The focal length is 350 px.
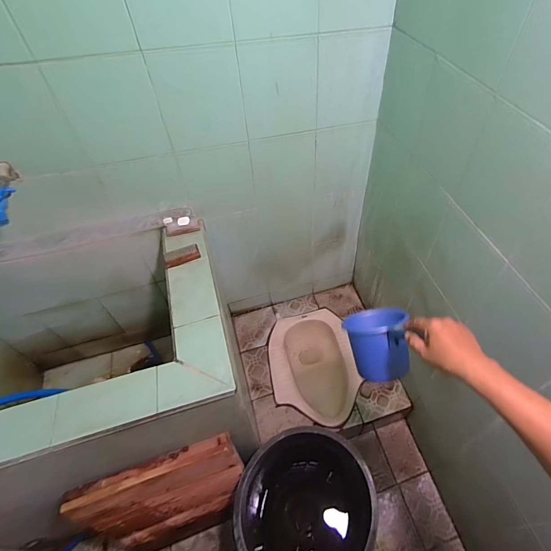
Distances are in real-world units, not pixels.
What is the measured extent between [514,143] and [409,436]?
128.6 centimetres

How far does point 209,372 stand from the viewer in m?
0.858

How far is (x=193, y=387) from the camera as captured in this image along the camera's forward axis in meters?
0.821

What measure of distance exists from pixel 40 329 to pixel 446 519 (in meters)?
1.663

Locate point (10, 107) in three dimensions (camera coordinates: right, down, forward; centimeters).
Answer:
(-54.8, -35.8, 77.3)

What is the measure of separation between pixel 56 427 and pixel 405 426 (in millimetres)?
1252

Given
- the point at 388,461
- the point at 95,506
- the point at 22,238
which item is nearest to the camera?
the point at 95,506

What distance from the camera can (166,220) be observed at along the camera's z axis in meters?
1.140

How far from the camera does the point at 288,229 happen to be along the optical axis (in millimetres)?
1296

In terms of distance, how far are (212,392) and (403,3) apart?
3.324 feet

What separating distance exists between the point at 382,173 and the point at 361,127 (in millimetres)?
170

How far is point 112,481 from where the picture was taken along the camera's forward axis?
3.223ft

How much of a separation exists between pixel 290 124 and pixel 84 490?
1.099 m

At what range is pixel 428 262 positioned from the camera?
949 millimetres

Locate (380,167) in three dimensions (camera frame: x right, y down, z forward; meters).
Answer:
(0.355, -0.365, 1.101)

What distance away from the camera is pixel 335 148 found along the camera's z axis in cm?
106.1

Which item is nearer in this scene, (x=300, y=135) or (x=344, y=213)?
(x=300, y=135)

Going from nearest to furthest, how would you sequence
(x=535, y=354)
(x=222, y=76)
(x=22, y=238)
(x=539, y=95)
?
(x=539, y=95) < (x=535, y=354) < (x=222, y=76) < (x=22, y=238)

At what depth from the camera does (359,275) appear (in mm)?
1564

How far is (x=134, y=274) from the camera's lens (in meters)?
1.298

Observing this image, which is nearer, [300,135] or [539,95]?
[539,95]

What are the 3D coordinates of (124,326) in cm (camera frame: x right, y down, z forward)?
(-60.0, 19.6, 152.0)

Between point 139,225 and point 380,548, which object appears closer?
point 139,225
